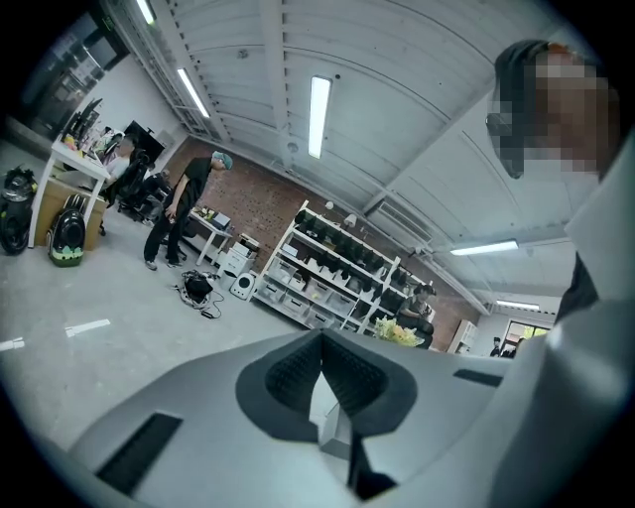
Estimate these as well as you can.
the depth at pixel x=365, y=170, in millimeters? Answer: 2311 millimeters.
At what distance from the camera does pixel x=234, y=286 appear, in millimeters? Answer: 2210 millimeters.
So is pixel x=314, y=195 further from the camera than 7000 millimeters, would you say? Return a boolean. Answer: False
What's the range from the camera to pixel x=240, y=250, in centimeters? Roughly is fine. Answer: 250 centimeters.
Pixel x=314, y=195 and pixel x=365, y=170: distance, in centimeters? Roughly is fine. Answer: 132 centimeters.
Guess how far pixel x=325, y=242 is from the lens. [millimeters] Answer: 2558 millimeters.
